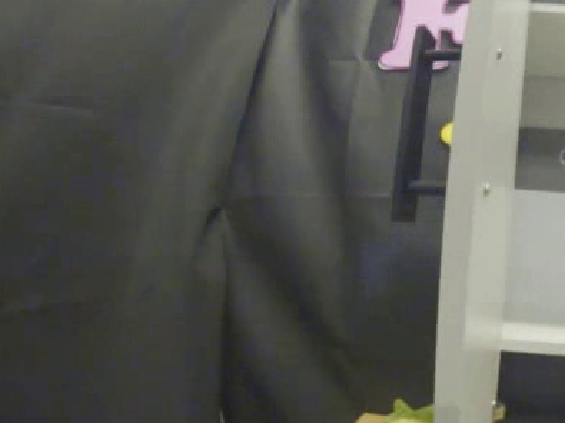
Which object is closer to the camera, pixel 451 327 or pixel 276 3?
pixel 451 327

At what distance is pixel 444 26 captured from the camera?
2.952ft

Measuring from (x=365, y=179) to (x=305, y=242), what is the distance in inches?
7.30

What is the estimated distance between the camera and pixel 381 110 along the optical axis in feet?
2.951

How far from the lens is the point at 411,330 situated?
0.811 meters

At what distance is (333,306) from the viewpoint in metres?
0.894

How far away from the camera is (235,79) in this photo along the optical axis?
1.098 m

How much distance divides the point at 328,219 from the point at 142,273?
1.453ft

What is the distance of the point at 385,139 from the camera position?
0.884m

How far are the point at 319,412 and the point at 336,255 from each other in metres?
0.383

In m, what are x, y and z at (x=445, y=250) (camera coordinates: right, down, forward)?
(0.081, 0.022, 0.215)

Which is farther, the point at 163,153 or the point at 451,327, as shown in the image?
the point at 163,153

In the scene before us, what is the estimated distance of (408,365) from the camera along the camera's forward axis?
809 mm

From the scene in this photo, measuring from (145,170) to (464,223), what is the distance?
3.121ft

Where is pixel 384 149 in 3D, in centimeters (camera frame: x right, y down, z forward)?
(19.0, -13.8, 88.2)

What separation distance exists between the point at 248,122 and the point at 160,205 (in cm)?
28.2

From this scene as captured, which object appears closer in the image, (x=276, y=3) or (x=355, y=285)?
(x=355, y=285)

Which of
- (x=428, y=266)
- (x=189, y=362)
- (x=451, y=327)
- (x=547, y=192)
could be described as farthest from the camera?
(x=189, y=362)

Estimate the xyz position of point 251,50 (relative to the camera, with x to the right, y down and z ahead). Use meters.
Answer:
(-0.126, -0.460, 1.121)

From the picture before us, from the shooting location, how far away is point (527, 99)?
2.159ft

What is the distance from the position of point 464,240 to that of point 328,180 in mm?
725

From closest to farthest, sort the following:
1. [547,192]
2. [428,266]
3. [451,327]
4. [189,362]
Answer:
[451,327] < [547,192] < [428,266] < [189,362]

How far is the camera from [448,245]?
0.214 meters
